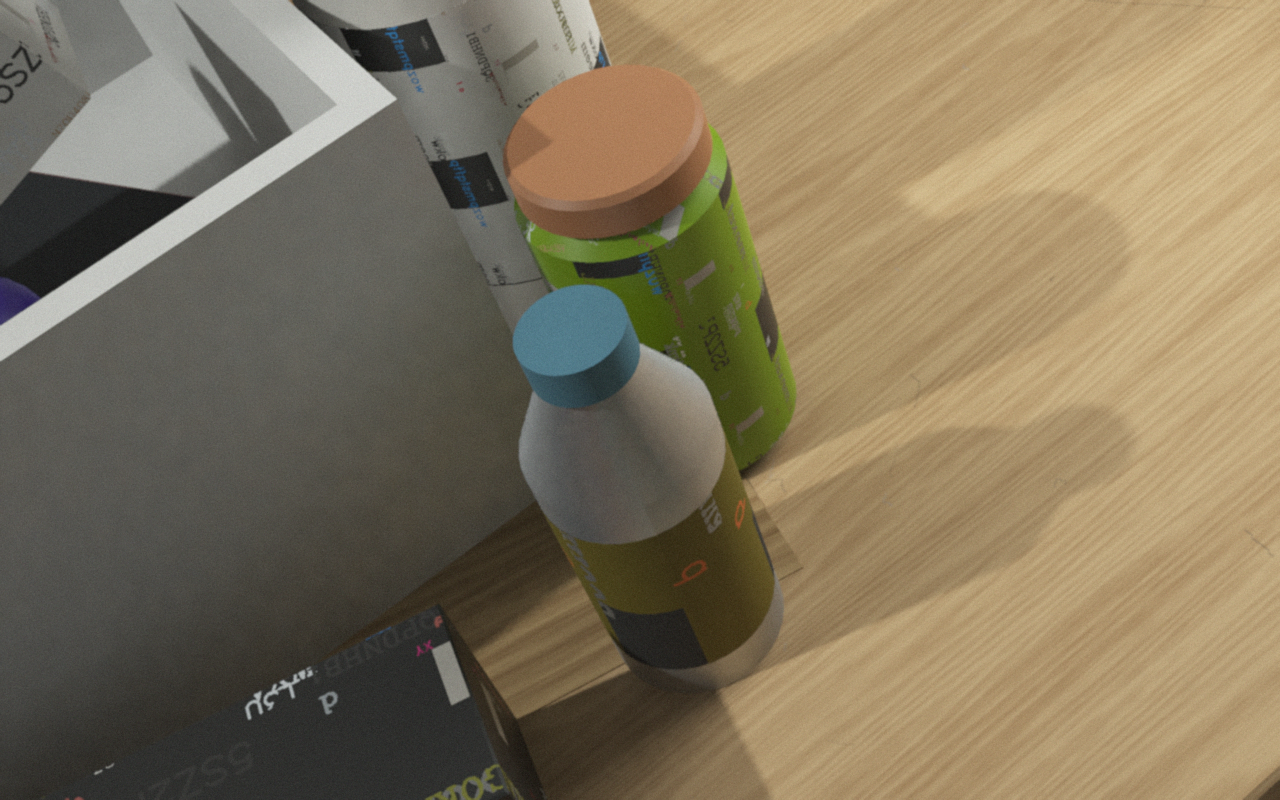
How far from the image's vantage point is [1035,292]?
1.842 feet

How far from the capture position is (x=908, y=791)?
0.461 m

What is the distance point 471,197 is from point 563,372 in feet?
0.508

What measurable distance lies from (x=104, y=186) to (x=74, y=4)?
99 millimetres

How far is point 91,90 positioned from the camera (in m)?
0.785

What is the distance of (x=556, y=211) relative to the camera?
452 millimetres

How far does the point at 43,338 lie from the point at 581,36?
201mm

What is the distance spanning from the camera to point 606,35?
0.715 meters

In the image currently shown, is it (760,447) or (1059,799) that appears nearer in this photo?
(1059,799)

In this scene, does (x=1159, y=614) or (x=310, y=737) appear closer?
(x=310, y=737)

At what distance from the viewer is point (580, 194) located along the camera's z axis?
0.450 metres

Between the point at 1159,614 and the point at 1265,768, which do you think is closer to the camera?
the point at 1265,768

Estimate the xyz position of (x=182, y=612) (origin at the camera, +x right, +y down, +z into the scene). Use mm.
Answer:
(-139, 65, 496)

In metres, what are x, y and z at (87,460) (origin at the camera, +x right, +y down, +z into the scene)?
(-0.151, 0.016, 0.445)

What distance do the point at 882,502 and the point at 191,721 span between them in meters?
0.233

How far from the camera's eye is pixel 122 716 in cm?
50.6

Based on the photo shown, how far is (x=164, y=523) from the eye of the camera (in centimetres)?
47.3
